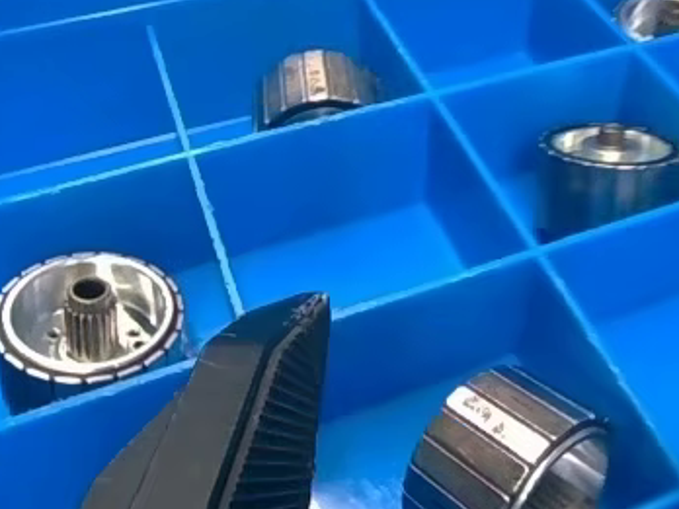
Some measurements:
Pick the nearer of the spot at pixel (x=172, y=482) and the metal roller located at (x=502, y=465). Answer in JSON.
=> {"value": "spot at pixel (x=172, y=482)"}
the spot at pixel (x=590, y=16) further from lens than the spot at pixel (x=467, y=363)
Answer in JSON.
=> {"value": true}
Could you estimate how far the spot at pixel (x=340, y=244) is from the camera? (in mm) No need to be exact. Answer in JSON.
=> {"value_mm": 184}
Roughly how far is the metal roller located at (x=502, y=465) from the spot at pixel (x=426, y=94) in the actual scene? (in mm) No need to be exact. Answer in JSON.
=> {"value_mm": 86}
Work out how far the spot at pixel (x=479, y=100) is from the camera's viewpoint. (in mm) No need to be exact. Answer in JSON.
=> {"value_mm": 174}
Distance of the spot at pixel (x=287, y=65) from camera < 300 millimeters? Answer in JSON.
=> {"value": true}
Checking: how far is the spot at pixel (x=426, y=94) from my camera right now? (in mm) No need to be exact. Answer in JSON.
=> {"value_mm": 170}
